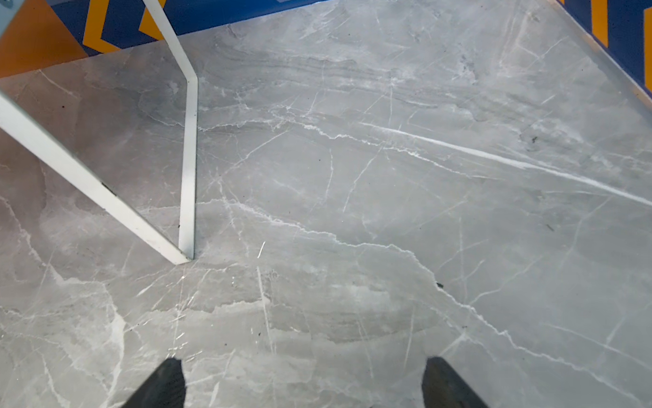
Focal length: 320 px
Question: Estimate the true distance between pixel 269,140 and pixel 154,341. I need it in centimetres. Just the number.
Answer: 16.4

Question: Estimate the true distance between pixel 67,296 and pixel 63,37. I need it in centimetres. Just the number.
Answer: 36.0

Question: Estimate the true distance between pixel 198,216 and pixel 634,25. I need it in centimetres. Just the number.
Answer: 42.2

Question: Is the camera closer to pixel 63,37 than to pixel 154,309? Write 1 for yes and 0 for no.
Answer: 0

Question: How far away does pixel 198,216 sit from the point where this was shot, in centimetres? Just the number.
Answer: 24.2

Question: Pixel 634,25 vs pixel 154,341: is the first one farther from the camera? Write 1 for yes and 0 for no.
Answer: 1

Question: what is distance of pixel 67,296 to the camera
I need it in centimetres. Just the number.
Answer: 22.3

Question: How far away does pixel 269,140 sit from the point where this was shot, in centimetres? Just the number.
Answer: 27.3

